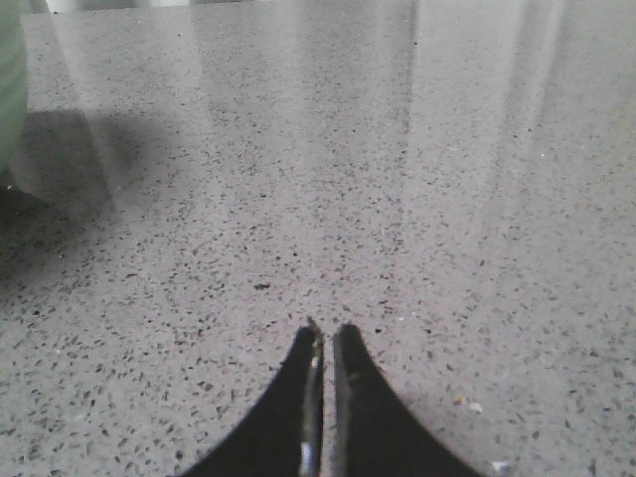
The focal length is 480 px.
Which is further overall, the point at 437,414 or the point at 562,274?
the point at 562,274

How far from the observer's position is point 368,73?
38.1cm

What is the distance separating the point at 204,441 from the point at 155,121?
23.6 cm

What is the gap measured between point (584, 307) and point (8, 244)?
240 millimetres

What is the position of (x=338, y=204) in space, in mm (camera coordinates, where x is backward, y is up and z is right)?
(-237, 12, 8)

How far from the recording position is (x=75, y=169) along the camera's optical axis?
0.898 ft

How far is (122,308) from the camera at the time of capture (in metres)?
0.185

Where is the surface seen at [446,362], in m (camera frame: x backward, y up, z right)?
(-0.161, -0.044, 0.041)

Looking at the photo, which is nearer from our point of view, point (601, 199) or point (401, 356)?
point (401, 356)

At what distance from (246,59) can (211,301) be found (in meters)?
0.289

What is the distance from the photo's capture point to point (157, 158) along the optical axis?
0.923 feet

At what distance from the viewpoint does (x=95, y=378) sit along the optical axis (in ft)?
0.525

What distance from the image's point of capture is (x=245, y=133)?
30.4 centimetres

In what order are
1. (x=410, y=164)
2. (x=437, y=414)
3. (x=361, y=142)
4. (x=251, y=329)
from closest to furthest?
(x=437, y=414) → (x=251, y=329) → (x=410, y=164) → (x=361, y=142)

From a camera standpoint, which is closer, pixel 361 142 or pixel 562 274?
pixel 562 274

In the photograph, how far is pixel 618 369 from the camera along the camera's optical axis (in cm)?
15.7

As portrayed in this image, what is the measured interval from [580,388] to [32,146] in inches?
12.27

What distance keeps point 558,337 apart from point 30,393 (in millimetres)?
175

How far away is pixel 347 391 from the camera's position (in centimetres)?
8.4

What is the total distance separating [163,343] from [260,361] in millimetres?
36

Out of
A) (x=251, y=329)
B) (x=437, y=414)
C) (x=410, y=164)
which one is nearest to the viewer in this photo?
(x=437, y=414)

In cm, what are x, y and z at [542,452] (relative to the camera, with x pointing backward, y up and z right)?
(-13.6, -6.2, 6.1)

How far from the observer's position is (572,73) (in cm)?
36.6
